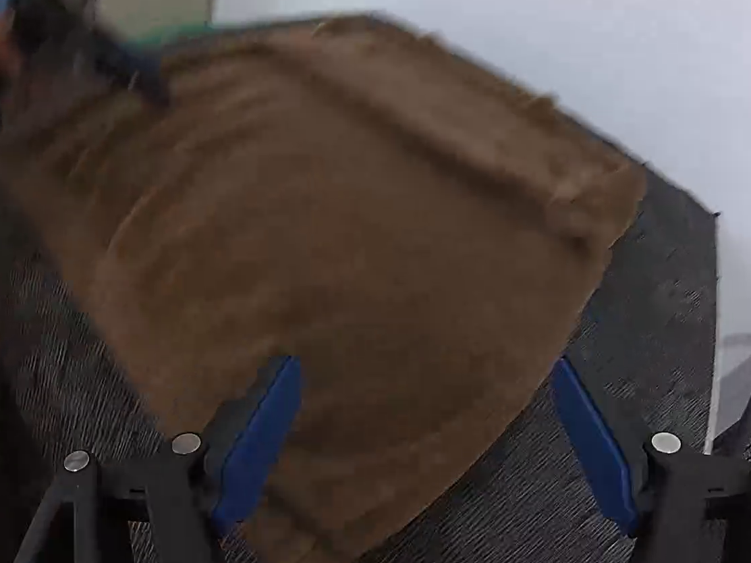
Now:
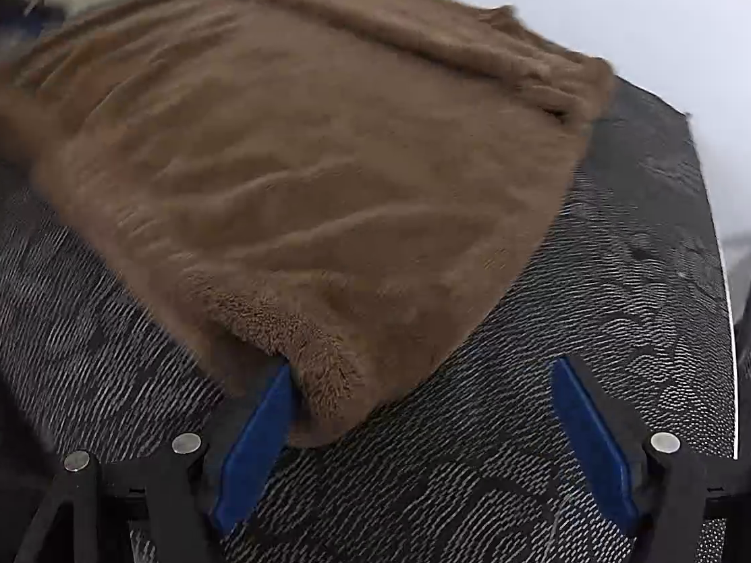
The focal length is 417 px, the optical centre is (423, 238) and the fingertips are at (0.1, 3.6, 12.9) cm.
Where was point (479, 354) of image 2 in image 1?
[474, 488]
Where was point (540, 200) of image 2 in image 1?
[537, 359]
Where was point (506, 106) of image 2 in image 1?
[528, 233]
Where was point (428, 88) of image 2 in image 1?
[454, 211]
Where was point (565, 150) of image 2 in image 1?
[576, 291]
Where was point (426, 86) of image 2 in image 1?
[452, 208]
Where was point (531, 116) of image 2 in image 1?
[550, 246]
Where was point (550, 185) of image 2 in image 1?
[552, 339]
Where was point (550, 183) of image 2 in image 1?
[552, 336]
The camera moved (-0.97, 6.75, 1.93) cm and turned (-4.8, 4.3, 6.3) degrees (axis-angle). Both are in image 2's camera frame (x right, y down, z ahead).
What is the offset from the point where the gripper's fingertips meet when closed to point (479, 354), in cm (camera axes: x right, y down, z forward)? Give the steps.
Match in image 1: (474, 488)
Lens distortion: too large to triangulate
Depth by eye ≈ 17.7 cm
Right of the camera ≈ 2.5 cm
Down from the camera ≈ 5.1 cm
From the fingertips = (right, down, depth) - fingertips = (2.5, 5.1, 17.7) - (0.1, 3.6, 12.9) = (2.4, 1.5, 4.8) cm
Is that point where the fingertips would close? no
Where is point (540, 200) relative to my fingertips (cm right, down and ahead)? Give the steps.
Match in image 1: (537, 359)
Lens distortion: small
Corrected for the turn = (537, 359) rotated by (4.8, -4.3, -6.3) degrees = (512, 309)
Disparity in y = 309 - 200 = 109 px
Pixels from centre = 309 - 238 = 71 px
Depth = (focal length × move down - pixels from centre × move ahead) / disparity = (417 × 6.75 - 71 × 1.93) / 109 = (2814.75 - 137.03) / 109 = 2677.72 / 109 = 24.6 cm
Right of the camera ≈ 7.1 cm
Down from the camera ≈ -2.3 cm
From the fingertips = (right, down, depth) - fingertips = (7.1, -2.3, 24.6) - (0.1, 3.6, 12.9) = (7.0, -5.9, 11.7) cm
Is that point where the fingertips would close? no
